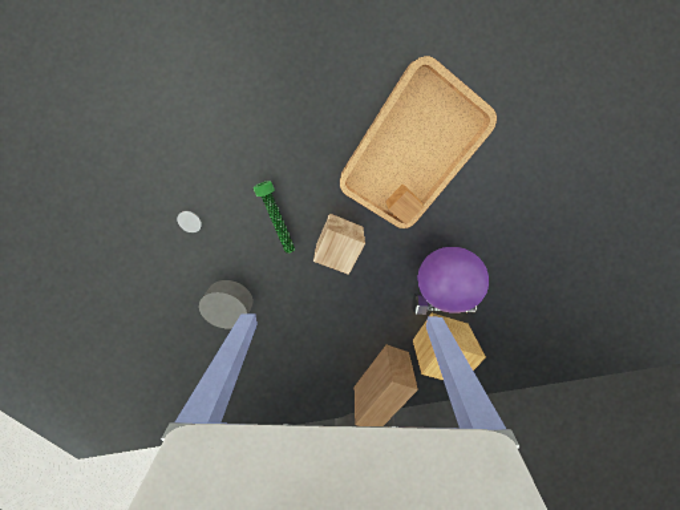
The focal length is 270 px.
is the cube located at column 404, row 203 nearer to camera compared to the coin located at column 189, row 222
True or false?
True
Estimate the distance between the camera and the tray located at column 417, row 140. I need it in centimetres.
20.6 centimetres
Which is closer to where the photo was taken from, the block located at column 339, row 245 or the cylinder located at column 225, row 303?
The block
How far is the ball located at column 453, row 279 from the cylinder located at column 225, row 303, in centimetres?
21.0 centimetres
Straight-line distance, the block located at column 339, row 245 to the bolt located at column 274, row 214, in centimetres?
6.1 centimetres
